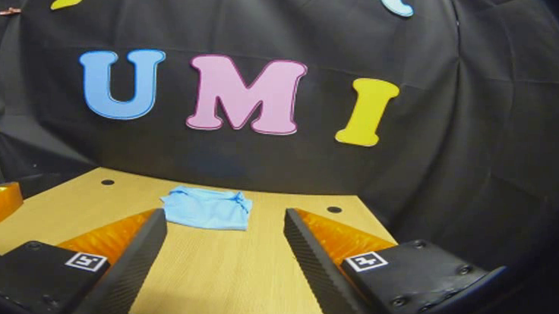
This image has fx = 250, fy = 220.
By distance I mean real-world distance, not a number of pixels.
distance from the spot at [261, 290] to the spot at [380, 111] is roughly 766mm
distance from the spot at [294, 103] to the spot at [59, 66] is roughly 882mm
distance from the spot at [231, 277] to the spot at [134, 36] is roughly 875mm
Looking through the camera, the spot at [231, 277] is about 478mm away.
